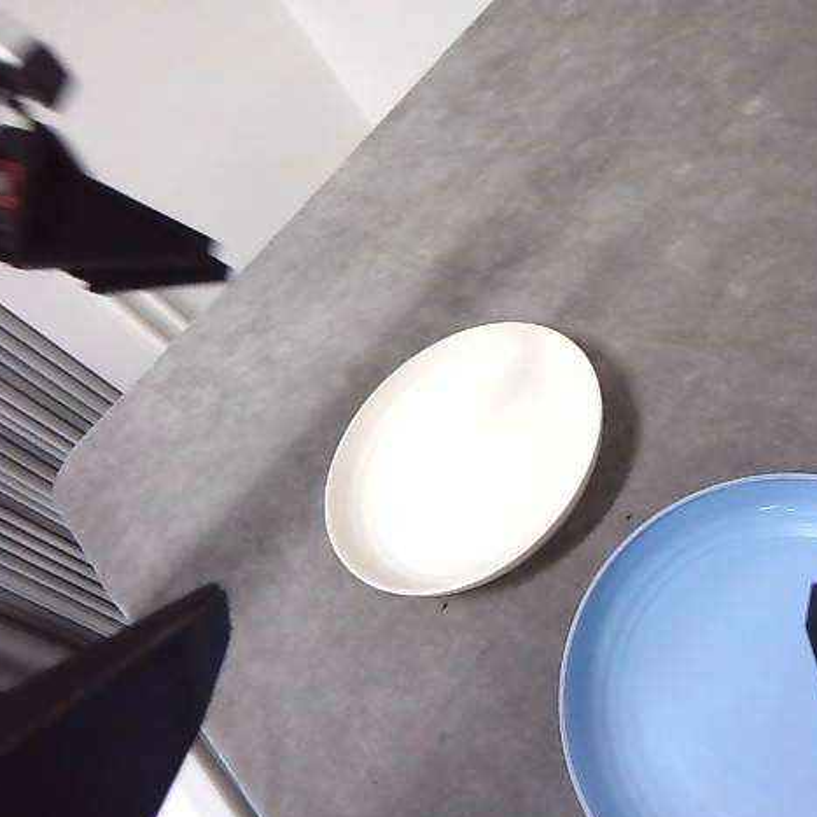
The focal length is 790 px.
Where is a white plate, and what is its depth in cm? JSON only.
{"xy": [464, 453], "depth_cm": 52.2}
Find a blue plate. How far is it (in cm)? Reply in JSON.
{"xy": [786, 648], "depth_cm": 36.0}
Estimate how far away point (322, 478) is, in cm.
58.1
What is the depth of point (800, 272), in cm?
48.4
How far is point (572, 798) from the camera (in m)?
0.370
